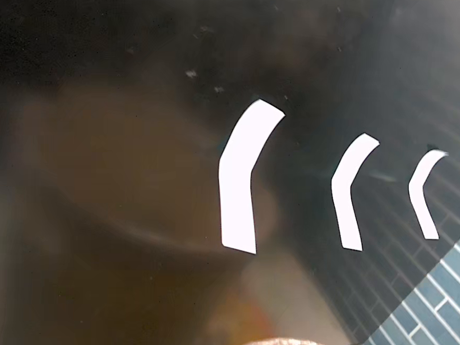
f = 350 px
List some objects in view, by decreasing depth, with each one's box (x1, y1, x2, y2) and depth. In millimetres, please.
1. white curved strip: [408, 150, 447, 240], 284 mm
2. white curved strip: [331, 133, 379, 251], 233 mm

